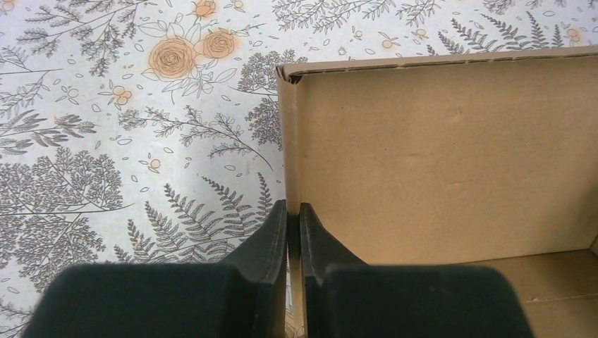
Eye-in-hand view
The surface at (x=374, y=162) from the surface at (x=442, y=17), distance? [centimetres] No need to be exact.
20 cm
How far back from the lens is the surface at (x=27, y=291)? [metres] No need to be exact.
0.21 m
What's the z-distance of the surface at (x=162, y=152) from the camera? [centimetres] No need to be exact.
24 cm
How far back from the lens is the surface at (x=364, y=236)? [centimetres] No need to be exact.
17 cm
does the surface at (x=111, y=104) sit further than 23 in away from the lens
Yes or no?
no
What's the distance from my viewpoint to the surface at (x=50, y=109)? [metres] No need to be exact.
0.24 m
